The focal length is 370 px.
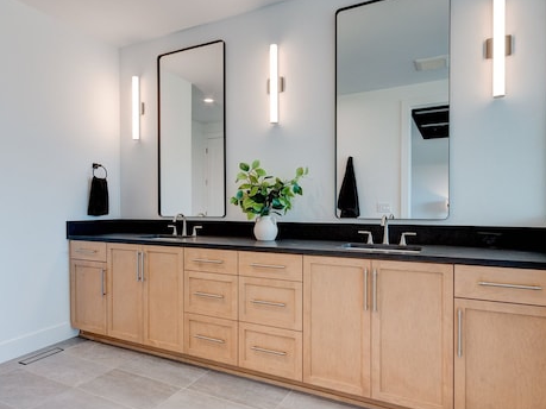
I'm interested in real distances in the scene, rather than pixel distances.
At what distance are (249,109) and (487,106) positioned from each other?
1.63m

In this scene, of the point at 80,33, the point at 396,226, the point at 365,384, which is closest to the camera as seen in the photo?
the point at 365,384

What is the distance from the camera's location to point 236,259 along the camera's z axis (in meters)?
2.33

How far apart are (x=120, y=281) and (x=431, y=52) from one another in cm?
269

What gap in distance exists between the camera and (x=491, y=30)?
7.16 ft

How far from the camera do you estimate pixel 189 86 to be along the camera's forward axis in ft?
10.4

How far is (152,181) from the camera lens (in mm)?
3386

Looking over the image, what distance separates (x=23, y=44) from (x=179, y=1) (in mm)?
1214

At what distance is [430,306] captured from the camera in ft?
5.97

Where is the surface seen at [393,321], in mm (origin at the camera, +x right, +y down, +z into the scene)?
(617, 605, 1896)

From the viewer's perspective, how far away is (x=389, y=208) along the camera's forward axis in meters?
2.44

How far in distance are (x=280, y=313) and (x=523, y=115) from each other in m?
1.79

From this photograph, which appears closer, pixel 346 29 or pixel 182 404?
pixel 182 404

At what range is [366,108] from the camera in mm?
2498

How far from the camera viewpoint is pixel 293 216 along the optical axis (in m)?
2.75

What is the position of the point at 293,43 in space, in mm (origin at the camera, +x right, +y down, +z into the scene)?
(147, -1188, 2743)

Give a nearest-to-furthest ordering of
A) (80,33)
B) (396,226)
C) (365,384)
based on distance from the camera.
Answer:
(365,384) < (396,226) < (80,33)

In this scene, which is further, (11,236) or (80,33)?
(80,33)

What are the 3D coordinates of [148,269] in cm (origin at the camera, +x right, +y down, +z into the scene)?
(-92, 48, 268)

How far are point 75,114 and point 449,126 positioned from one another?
2917mm

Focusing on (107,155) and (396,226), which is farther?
(107,155)

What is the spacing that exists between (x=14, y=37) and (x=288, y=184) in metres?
2.28

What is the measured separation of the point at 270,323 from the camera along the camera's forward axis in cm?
223
